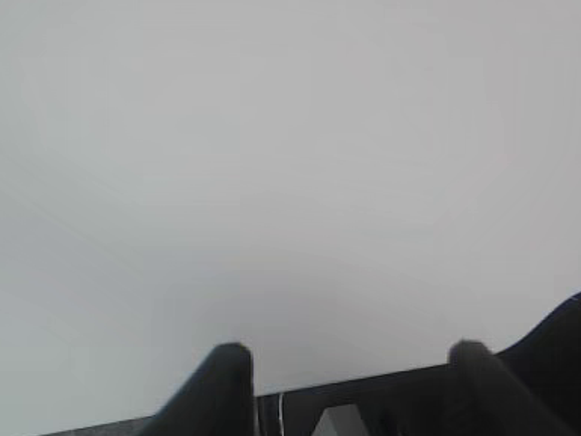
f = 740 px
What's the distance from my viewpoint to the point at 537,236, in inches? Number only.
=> 14
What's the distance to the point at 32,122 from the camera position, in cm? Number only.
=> 33
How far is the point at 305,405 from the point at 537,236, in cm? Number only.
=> 78
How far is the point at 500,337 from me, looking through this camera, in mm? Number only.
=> 352
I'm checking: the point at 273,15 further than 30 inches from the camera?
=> No
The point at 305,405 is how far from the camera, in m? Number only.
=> 1.08
